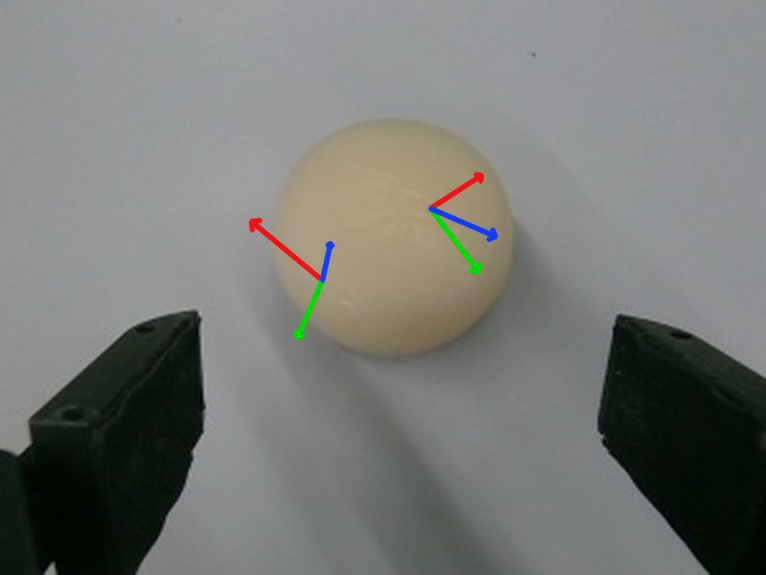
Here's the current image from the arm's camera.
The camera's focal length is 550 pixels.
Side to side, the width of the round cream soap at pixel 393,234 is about 69 mm.
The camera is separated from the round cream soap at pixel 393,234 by 143 mm.
